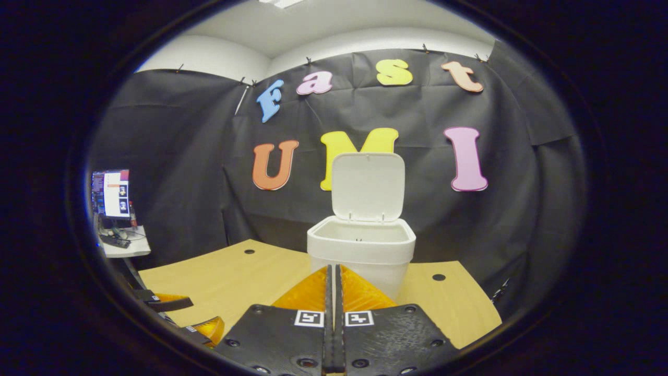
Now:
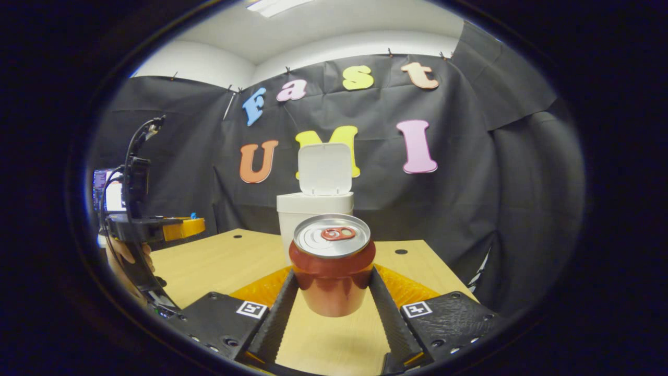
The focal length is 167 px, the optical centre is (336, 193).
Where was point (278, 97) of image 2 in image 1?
[299, 90]
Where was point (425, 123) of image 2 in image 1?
[475, 132]
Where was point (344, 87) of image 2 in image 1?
[378, 82]
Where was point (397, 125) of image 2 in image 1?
[445, 132]
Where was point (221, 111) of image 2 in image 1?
[232, 106]
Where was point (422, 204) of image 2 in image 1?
[465, 226]
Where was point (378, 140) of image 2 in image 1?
[421, 148]
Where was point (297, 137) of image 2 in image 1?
[323, 138]
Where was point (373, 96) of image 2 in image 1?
[413, 95]
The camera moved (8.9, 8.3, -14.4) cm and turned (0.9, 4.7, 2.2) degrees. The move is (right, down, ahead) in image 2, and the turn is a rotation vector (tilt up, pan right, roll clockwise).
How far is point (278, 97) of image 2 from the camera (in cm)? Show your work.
In image 1: (299, 90)
Lens distortion: too large to triangulate
Depth ≈ 95.5 cm
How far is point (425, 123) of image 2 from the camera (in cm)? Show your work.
In image 1: (475, 132)
Lens distortion: too large to triangulate
Depth ≈ 66.4 cm
